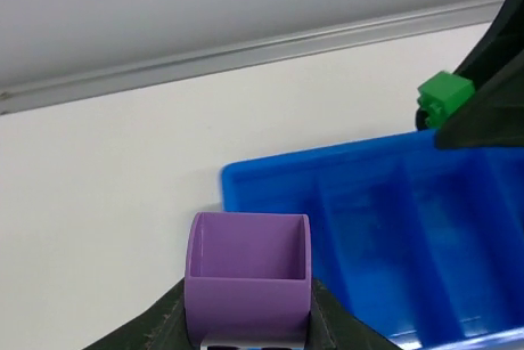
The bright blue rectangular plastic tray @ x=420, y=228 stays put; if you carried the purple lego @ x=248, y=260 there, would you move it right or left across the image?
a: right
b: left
a
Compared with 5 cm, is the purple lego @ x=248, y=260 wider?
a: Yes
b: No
b
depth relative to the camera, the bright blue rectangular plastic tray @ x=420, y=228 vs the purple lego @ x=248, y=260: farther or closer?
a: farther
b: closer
a
